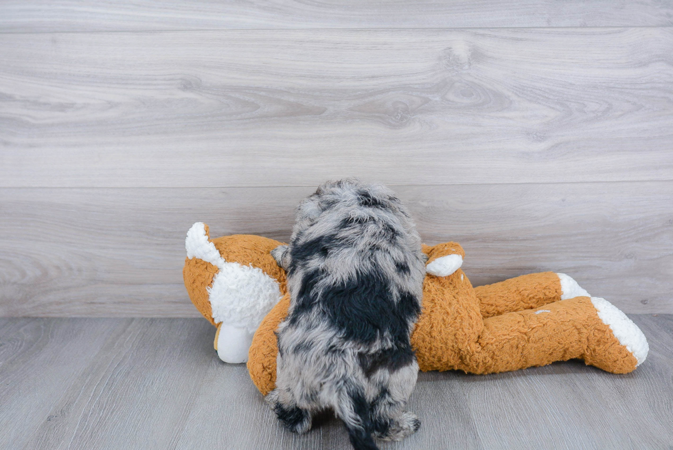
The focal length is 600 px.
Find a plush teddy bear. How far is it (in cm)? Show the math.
Position in the image: (441, 322)
Opposite edges: (187, 288), (643, 336)
Size in the image = sqrt((643 - 187)**2 + (336 - 288)**2) = 459 px
Actual size ~ 58.0 cm
Depth = focal length * actual size / size in the image = 600 * 58.0 / 459 = 75.8 cm
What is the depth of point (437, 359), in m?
0.753
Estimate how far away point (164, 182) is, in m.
0.865
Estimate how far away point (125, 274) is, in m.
0.911
